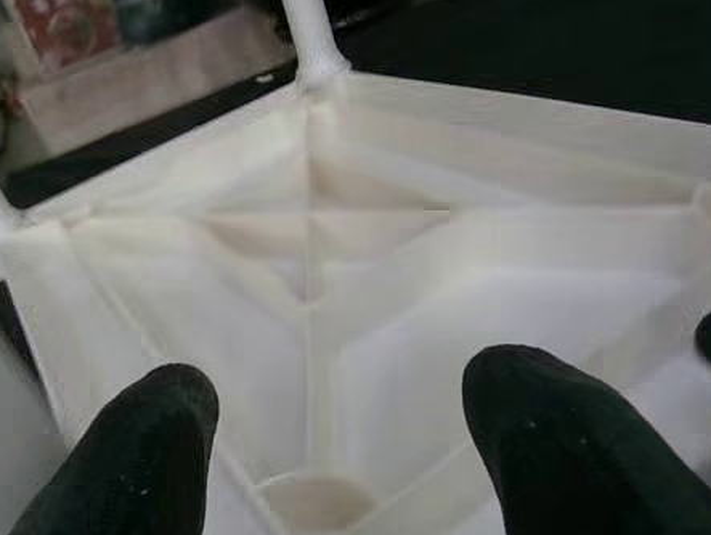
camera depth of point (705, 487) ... 2.6in
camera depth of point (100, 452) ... 2.7in
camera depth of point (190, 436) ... 3.2in
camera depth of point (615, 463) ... 2.7in
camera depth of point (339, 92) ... 22.7in
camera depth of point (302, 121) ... 22.5in
